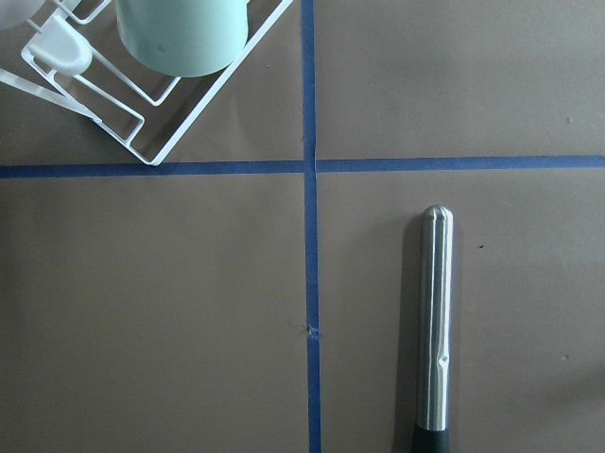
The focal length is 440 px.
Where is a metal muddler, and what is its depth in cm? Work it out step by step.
Position in the image: (431, 438)
Edge pixels: (419, 328), (449, 329)
Span in pixels = sqrt((449 - 419)**2 + (329 - 328)**2) = 30 px
Physical span ~ 2.2 cm
Depth = focal length * physical span / span in pixels = 440 * 2.2 / 30 = 32.3 cm
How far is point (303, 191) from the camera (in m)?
0.35
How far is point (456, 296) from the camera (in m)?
0.35
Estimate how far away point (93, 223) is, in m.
0.35
